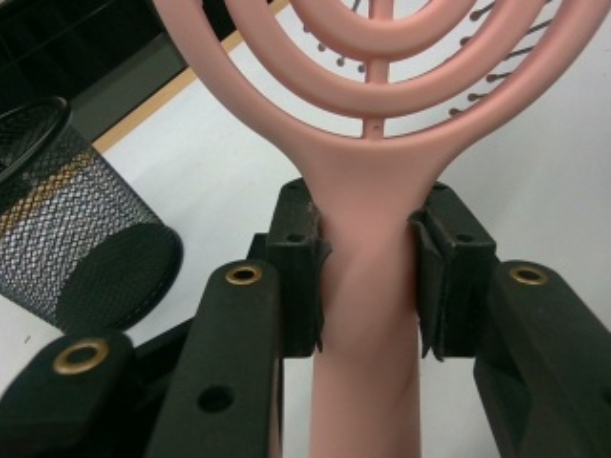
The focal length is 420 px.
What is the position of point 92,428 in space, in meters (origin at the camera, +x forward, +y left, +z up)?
(0.052, 0.026, -0.024)

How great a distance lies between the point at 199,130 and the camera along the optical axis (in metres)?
0.355

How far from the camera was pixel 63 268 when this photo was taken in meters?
0.203

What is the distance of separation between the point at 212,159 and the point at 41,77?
1651 mm

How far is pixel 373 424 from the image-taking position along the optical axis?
0.091 metres

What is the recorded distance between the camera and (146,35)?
1.742 m

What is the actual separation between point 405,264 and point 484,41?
0.047 metres

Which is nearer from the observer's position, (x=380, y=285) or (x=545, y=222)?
(x=380, y=285)

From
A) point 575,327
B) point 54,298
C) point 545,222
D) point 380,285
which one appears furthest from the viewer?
point 54,298

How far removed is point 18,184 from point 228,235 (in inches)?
4.13

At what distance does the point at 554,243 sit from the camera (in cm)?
16.6

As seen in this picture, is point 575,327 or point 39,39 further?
point 39,39

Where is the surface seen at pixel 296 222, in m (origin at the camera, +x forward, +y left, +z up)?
(0.085, 0.002, 0.001)

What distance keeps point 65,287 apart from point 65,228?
0.113 feet

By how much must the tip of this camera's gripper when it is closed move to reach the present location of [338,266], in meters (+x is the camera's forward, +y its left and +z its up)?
(-0.019, 0.011, -0.006)

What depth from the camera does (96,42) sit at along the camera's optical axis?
68.54 inches

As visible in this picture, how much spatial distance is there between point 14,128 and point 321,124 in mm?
182

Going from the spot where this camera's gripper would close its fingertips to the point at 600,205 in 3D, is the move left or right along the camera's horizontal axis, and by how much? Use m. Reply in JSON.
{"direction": "right", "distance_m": 0.109}

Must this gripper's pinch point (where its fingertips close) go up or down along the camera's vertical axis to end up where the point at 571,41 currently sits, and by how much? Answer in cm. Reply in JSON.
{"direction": "up", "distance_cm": 3.5}

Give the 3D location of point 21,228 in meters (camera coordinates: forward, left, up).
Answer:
(0.182, 0.119, 0.000)

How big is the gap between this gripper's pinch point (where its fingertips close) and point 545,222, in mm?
107

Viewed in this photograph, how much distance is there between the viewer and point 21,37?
1.560 metres

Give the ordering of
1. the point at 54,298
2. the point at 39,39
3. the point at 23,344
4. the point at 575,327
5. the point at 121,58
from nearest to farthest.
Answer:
the point at 575,327 < the point at 54,298 < the point at 23,344 < the point at 39,39 < the point at 121,58

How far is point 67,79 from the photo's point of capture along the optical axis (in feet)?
5.497

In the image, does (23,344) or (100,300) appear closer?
(100,300)

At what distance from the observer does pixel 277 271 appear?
76mm

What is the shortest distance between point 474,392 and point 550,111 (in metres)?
0.161
